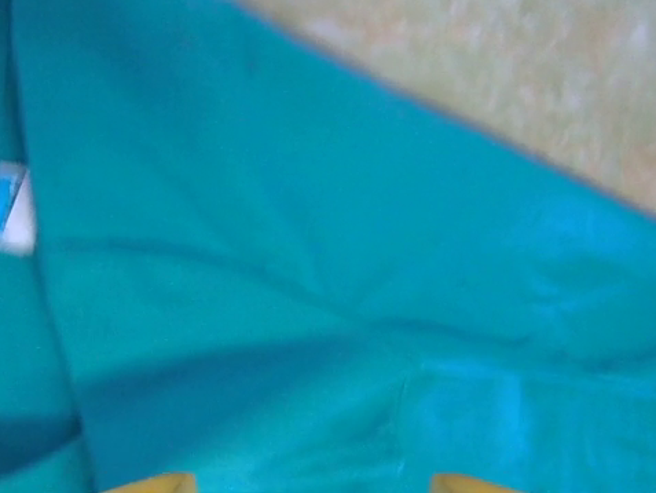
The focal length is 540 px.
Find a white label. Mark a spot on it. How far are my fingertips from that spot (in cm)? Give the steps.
Where the fingertips would meet: pixel (311, 466), depth ≈ 9.5 cm
White label: pixel (11, 208), depth ≈ 16.9 cm
Ahead = object depth − fingertip depth = 16.9 − 9.5 = 7.4 cm
Right of the fingertips ≈ -9.4 cm
Down from the fingertips ≈ -5.8 cm
Total distance = √(ahead² + right² + down²) = √(7.4² + (-9.4)² + (-5.8)²) = 13.3 cm
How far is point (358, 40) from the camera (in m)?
0.23
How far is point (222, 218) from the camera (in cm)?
20.5
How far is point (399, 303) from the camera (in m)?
0.26
